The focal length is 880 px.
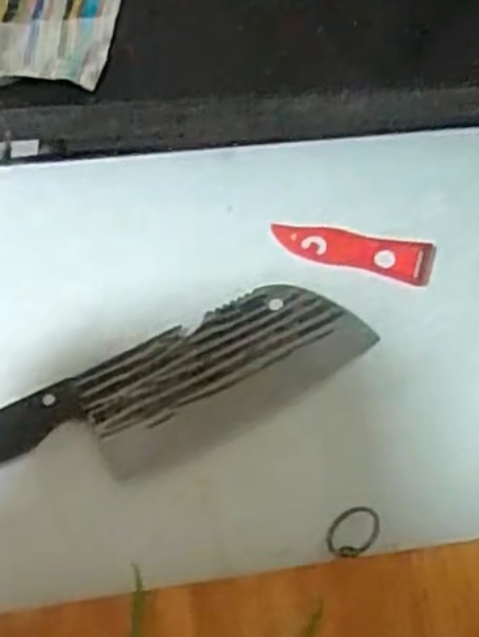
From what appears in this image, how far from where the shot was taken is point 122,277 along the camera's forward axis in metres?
0.594

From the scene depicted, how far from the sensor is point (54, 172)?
63.9 centimetres

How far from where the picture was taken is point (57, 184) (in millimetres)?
636

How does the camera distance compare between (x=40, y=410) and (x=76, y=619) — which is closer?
(x=76, y=619)

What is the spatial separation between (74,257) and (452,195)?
260 mm

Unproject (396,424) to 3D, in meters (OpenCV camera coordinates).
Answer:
(0.090, 0.060, 0.504)

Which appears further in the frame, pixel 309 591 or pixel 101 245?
pixel 101 245

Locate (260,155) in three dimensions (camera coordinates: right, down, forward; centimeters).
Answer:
(1.5, -11.6, 62.1)

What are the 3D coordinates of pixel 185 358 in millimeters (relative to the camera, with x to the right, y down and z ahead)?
(-33, 24, 542)

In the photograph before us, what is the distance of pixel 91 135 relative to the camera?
1.982 ft

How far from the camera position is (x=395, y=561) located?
450 millimetres

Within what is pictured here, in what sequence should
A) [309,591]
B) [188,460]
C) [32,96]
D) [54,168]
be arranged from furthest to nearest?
[54,168] → [32,96] → [188,460] → [309,591]

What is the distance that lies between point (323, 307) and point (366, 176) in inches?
4.16

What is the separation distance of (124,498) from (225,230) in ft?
0.636

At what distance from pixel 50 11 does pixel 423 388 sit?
0.375 meters

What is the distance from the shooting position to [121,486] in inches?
19.99

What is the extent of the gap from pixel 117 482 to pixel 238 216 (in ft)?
0.651

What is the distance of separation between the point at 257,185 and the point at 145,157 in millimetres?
86

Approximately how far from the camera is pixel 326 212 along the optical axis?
1.920 ft

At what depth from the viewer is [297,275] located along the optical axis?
22.18 inches

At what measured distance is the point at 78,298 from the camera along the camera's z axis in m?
0.592

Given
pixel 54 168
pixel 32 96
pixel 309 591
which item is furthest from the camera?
pixel 54 168
